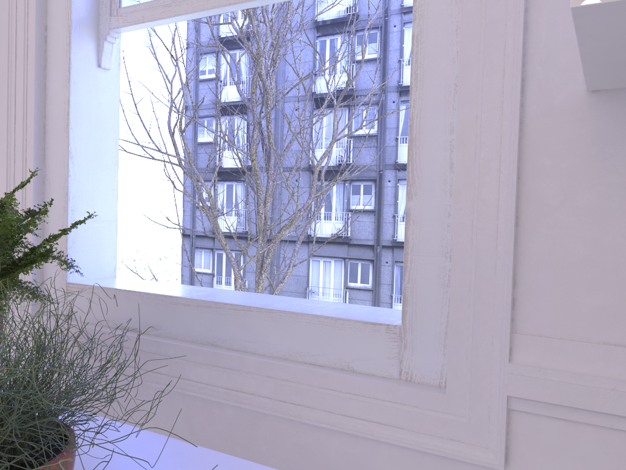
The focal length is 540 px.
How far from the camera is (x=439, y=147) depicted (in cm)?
104

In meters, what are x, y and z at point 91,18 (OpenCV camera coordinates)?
(-0.66, -0.64, 1.61)

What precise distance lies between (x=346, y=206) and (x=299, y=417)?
3719mm

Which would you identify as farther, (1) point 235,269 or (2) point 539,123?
(1) point 235,269

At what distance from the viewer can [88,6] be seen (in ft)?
5.25

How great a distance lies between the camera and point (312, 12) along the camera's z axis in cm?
493

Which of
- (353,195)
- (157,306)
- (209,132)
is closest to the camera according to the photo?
(157,306)

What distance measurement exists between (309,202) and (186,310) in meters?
1.84

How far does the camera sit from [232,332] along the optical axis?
1.29 m

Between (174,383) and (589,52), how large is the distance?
110 cm

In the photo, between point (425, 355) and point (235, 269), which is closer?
point (425, 355)

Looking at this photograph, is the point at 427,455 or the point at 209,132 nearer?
the point at 427,455

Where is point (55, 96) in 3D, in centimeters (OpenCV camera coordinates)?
(-76, -40, 159)

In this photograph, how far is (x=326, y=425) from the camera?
1105 mm

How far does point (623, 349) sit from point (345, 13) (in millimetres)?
4457

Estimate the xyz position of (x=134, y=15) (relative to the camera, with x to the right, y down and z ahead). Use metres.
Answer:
(-0.51, -0.63, 1.56)

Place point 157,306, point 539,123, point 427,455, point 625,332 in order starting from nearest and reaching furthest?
point 625,332, point 539,123, point 427,455, point 157,306

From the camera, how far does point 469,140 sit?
0.98 meters

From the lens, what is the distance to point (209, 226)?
18.2 ft

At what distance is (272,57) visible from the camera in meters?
3.01

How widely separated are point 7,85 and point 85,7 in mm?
331

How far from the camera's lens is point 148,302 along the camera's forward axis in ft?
4.65

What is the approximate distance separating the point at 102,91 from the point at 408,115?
3238 millimetres
